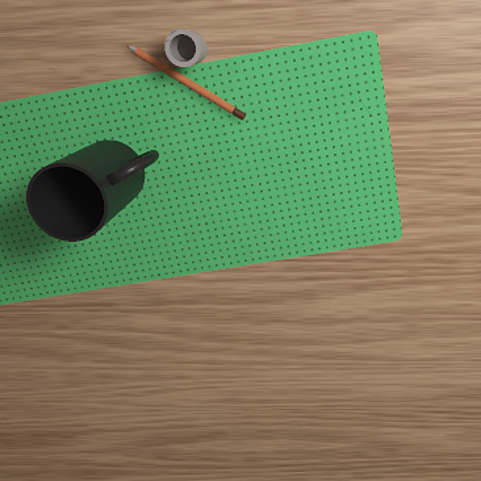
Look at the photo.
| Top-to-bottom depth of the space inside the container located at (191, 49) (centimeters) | 3 |
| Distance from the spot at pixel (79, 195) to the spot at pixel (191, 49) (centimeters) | 18 |
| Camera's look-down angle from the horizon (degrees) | 69 |
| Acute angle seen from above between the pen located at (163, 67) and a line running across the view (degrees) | 30 |
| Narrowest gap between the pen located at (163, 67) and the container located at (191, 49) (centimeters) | 1 |
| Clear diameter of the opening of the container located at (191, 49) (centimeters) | 2 |
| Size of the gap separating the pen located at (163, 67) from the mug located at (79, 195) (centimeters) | 7 |
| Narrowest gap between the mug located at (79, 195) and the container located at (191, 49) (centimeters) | 8 |
